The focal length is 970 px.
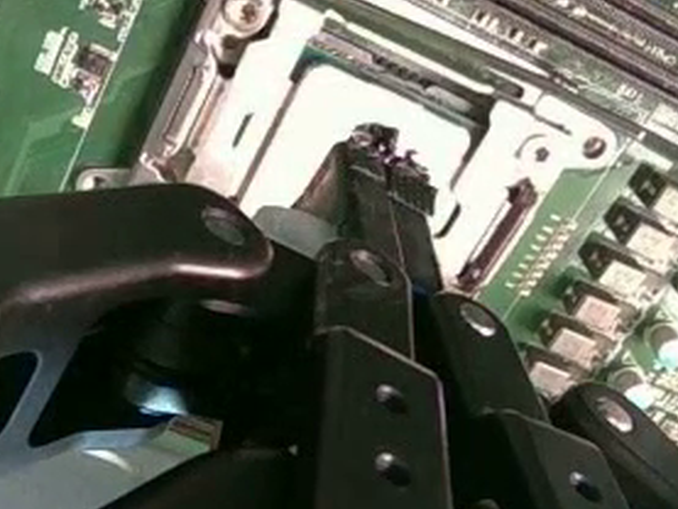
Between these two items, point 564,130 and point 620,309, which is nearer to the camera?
point 564,130

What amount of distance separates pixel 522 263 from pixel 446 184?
0.106 feet

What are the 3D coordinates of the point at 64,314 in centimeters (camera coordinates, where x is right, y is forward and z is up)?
(-2.7, 9.3, -0.6)

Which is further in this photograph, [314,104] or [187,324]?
[314,104]

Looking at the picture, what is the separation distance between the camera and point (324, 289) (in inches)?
4.65

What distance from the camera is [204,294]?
10.7cm

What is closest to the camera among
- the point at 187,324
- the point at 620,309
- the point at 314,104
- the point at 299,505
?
the point at 299,505

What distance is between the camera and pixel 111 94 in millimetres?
203

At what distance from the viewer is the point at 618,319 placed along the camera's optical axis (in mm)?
239

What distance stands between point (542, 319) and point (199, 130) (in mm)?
96

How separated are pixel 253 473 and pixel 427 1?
132mm

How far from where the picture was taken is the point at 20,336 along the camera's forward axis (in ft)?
0.29

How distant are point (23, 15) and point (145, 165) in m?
0.04

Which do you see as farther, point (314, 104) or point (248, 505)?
point (314, 104)

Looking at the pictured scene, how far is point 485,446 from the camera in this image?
10.3 cm

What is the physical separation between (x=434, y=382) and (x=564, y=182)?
128mm

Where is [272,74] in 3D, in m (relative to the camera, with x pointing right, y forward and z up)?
(-0.013, 0.195, 0.036)

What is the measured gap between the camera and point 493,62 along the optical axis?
188mm

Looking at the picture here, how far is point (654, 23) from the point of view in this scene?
0.656 feet

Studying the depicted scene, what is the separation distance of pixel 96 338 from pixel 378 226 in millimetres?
58

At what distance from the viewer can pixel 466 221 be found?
21.5cm

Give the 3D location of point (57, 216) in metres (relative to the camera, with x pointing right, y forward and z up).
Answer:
(-0.029, 0.100, 0.004)

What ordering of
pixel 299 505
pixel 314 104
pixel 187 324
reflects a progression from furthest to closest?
pixel 314 104 → pixel 187 324 → pixel 299 505
